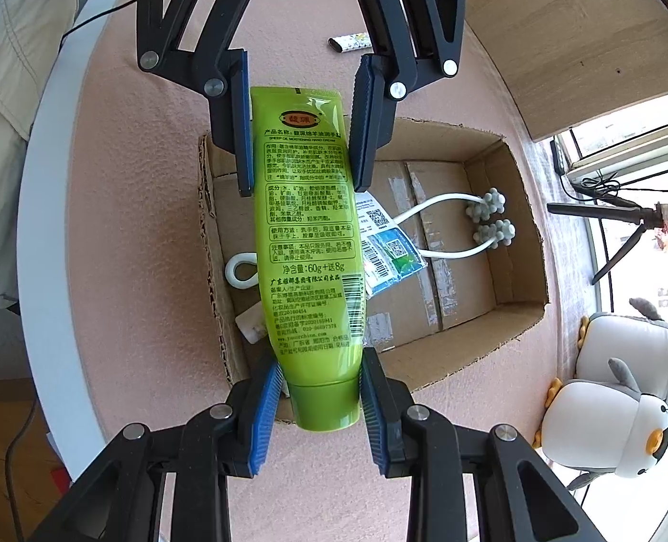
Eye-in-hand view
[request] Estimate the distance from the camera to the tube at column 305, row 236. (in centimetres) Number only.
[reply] 10.2
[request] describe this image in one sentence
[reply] A wrist-camera view of black gripper jaws around a green squeeze tube, above an open cardboard box on a pink surface, with penguin plushies off to the right.
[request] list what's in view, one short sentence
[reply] There's a green tube, black gripper jaws, a cardboard box, a white item with knobbly grey ends, a small patterned object, penguin plushies and a black tripod.
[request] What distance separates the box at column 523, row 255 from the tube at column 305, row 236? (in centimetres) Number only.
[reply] 22.3
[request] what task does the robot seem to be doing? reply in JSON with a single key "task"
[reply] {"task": "moving a green squeeze tube into or out of an open cardboard box"}
